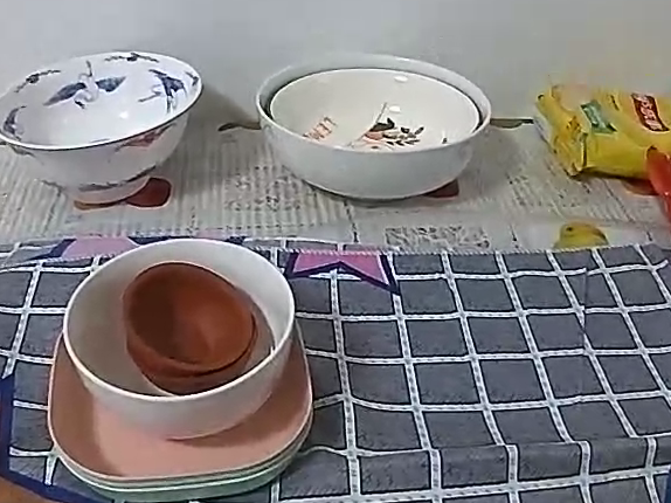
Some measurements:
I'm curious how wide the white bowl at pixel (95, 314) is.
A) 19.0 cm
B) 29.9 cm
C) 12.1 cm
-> C) 12.1 cm
